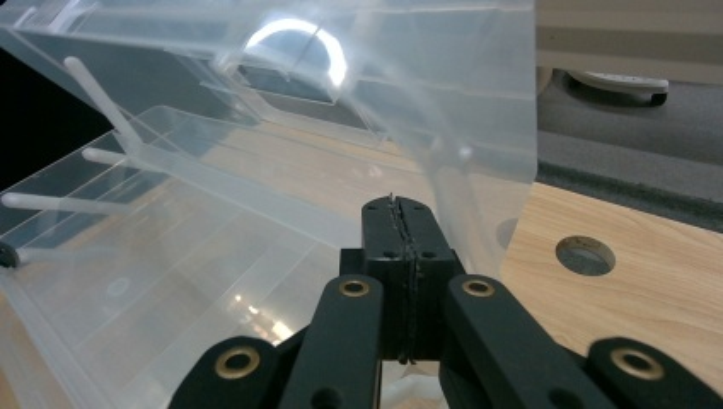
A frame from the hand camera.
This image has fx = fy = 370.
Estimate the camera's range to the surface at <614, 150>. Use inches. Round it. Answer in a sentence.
From the lens, the surface at <614, 150> is about 53 inches away.
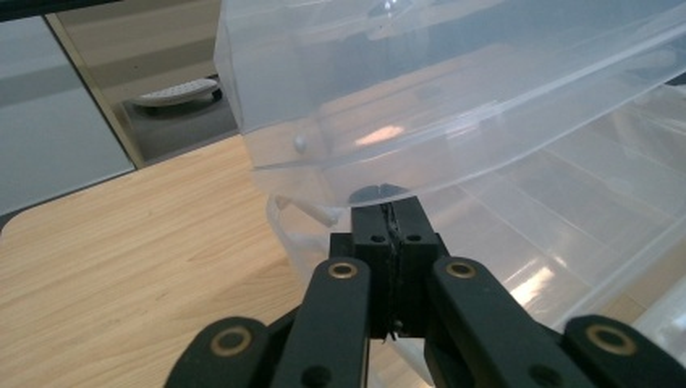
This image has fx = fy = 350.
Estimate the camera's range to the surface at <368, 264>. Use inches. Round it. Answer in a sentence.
From the lens, the surface at <368, 264> is about 3 inches away.
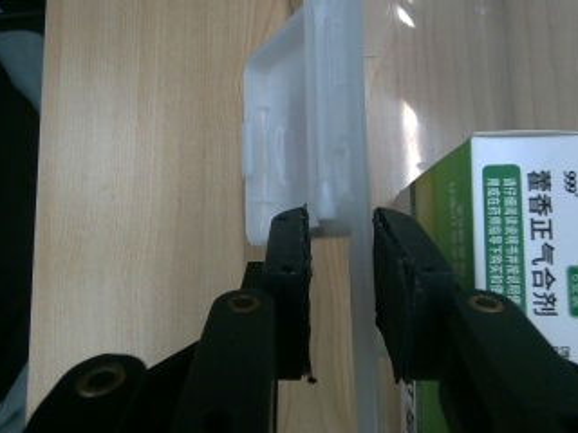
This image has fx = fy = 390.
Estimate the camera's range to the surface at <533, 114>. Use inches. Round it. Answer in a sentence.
From the lens, the surface at <533, 114> is about 7 inches away.
